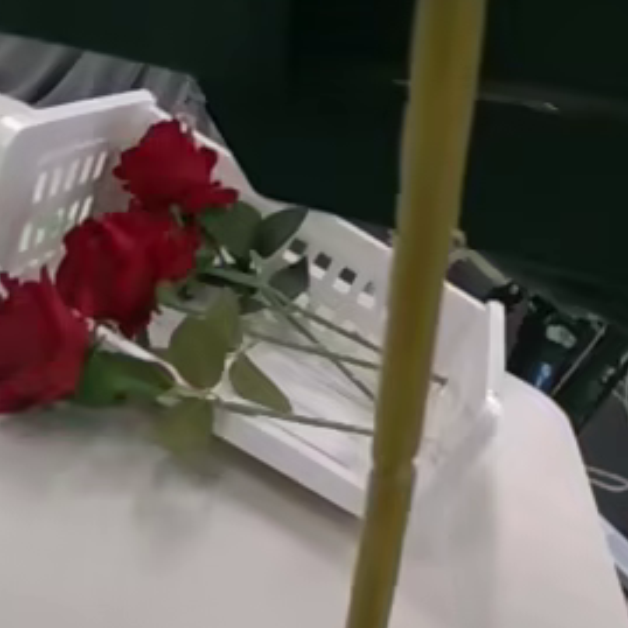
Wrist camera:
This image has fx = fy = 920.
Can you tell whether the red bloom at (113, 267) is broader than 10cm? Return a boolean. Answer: False
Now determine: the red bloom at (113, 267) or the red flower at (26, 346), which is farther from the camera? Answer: The red bloom
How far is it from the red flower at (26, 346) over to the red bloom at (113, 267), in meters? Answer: About 0.112m
